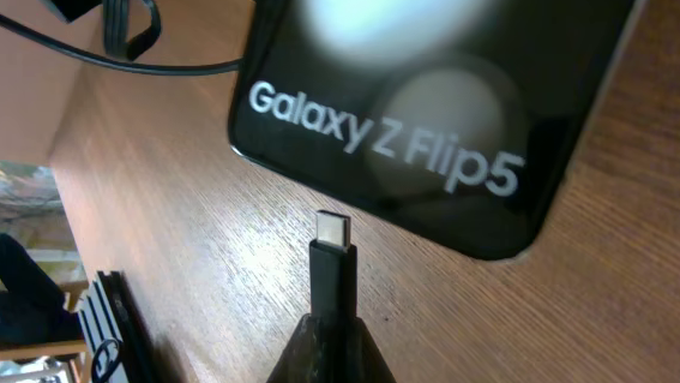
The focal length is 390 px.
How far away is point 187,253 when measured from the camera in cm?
33.8

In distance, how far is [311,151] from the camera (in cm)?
8.1

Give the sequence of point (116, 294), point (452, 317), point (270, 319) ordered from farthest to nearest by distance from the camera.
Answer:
1. point (116, 294)
2. point (270, 319)
3. point (452, 317)

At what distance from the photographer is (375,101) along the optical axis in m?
0.07

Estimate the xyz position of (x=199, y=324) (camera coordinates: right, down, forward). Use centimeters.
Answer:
(-11.3, 10.7, 31.1)

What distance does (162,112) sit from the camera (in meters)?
0.41

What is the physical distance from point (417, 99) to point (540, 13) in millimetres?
23

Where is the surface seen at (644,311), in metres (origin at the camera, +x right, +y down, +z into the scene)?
(0.114, 0.045, 0.145)

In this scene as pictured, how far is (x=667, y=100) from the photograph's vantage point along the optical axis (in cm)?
15.0

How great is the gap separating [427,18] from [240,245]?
25.4 centimetres

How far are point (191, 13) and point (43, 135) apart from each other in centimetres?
37.8

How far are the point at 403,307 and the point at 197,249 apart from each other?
0.20 m

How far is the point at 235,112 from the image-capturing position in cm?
9.0

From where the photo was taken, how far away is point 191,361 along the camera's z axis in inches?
12.28

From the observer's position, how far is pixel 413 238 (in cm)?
20.8

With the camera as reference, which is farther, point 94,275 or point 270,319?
point 94,275

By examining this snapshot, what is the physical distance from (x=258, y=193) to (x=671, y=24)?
0.25 metres

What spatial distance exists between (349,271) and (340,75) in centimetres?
4.3

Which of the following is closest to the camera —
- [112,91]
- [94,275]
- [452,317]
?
[452,317]

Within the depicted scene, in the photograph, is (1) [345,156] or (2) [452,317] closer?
(1) [345,156]

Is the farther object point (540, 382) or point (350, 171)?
point (540, 382)

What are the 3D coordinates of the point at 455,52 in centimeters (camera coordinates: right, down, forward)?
(2.0, -2.4, 6.7)

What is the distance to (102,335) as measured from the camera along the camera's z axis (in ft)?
1.25
